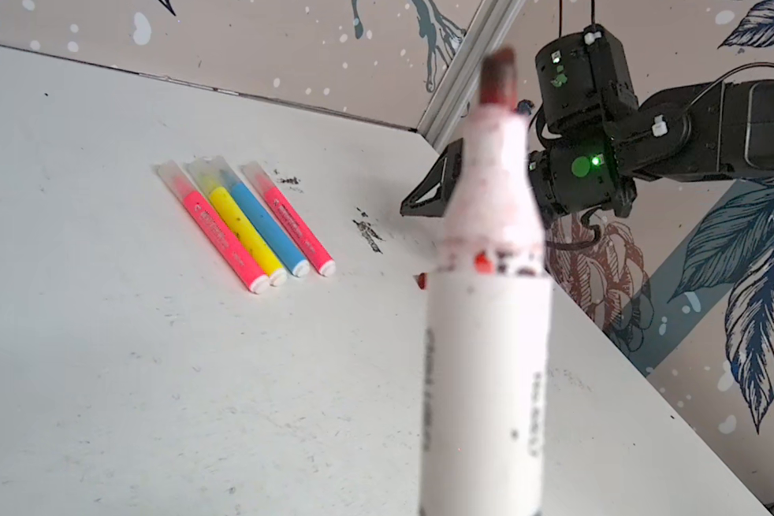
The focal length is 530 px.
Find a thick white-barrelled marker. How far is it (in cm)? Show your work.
Position in the image: (492, 284)
Endpoints: (423, 425), (543, 430)
Span in the image = √((543 − 423)² + (430 − 425)²) = 120 px
Real span ≈ 1.4 cm
Distance = focal length × real span / span in the image = 530 × 1.4 / 120 = 6.2 cm
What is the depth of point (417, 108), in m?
0.861
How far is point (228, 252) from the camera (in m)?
0.397
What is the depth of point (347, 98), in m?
0.758
